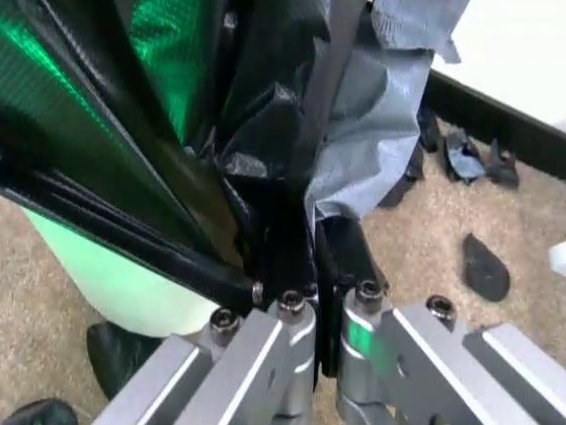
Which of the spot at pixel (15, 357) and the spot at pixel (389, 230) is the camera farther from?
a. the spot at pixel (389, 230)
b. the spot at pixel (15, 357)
a
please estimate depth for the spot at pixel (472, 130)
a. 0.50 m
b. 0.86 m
a
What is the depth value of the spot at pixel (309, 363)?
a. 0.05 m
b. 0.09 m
b
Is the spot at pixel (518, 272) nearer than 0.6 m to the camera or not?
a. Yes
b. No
a
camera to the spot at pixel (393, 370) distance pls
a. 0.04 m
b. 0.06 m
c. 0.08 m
c
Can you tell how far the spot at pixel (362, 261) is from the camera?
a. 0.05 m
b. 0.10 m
b
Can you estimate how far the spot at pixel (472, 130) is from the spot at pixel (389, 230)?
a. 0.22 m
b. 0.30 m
a
